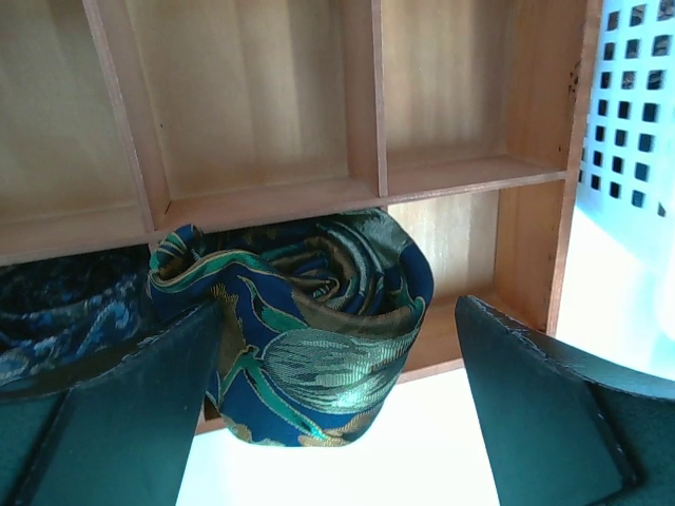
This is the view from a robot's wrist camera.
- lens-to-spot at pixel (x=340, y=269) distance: 155 mm.
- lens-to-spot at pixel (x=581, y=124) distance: 168 mm.
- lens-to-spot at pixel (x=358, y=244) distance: 157 mm.
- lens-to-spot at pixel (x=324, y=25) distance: 170 mm.
